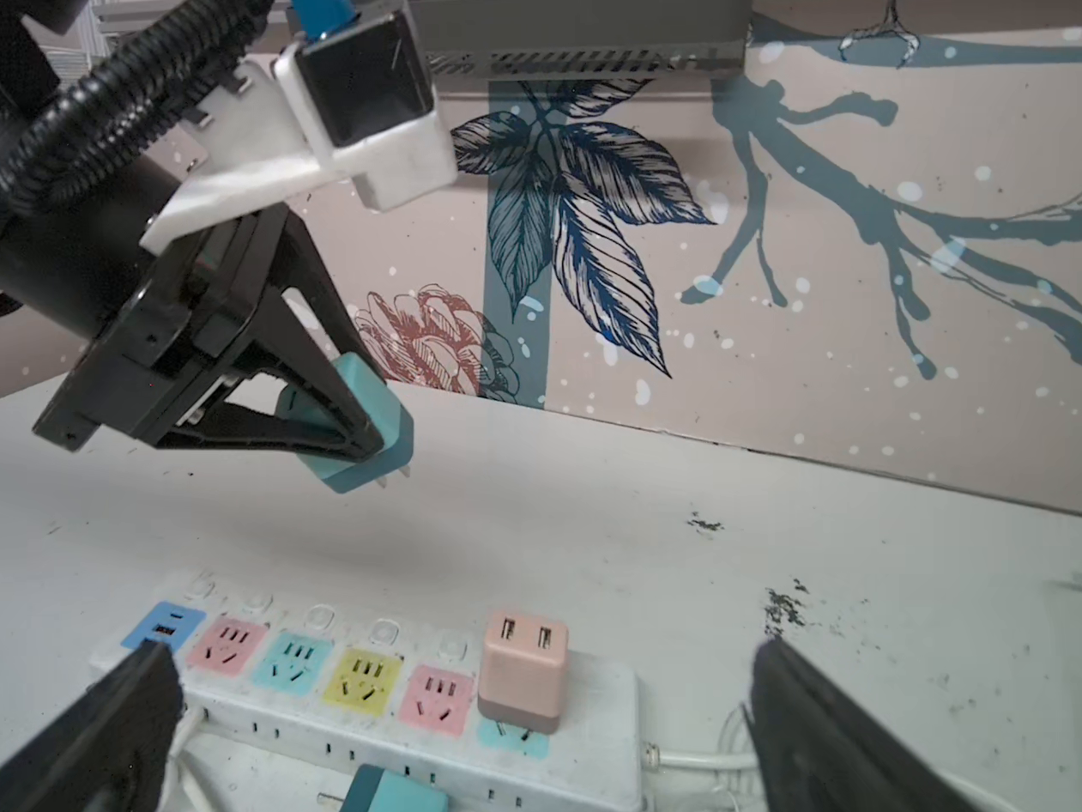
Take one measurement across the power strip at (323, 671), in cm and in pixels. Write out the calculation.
Physical size ≈ 28.8 cm
Edges: (142, 618), (640, 764)
Size in pixels = √((640 − 142)² + (764 − 618)²) = 519 px
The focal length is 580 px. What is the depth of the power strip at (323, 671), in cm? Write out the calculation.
Distance = focal length × physical size / size in pixels = 580 × 28.8 / 519 = 32.2 cm
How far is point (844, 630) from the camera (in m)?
0.387
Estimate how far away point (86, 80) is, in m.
0.127
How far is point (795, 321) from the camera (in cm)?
59.1
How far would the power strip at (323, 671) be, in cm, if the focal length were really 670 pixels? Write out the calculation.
Distance = focal length × physical size / size in pixels = 670 × 28.8 / 519 = 37.2 cm
